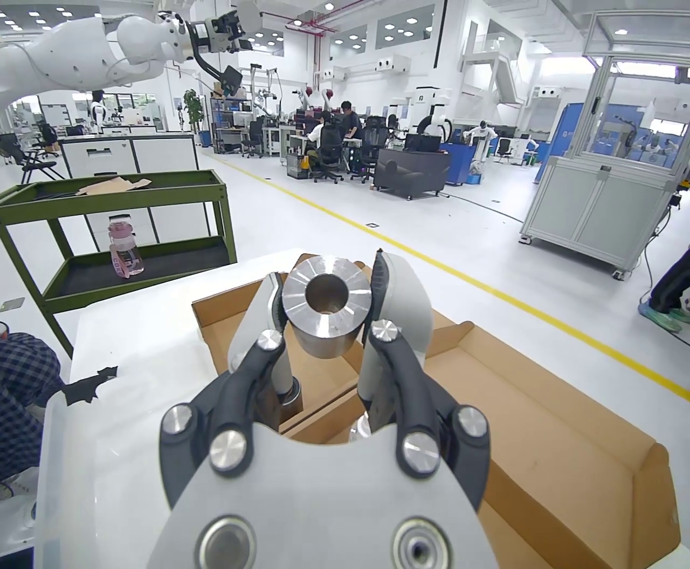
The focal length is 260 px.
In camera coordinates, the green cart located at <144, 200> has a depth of 30 in.
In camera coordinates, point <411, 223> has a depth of 104 in.
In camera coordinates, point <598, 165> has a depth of 69 in.
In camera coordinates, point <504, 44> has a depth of 160 in.
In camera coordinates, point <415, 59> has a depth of 183 in.
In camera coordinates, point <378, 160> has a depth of 136 in.
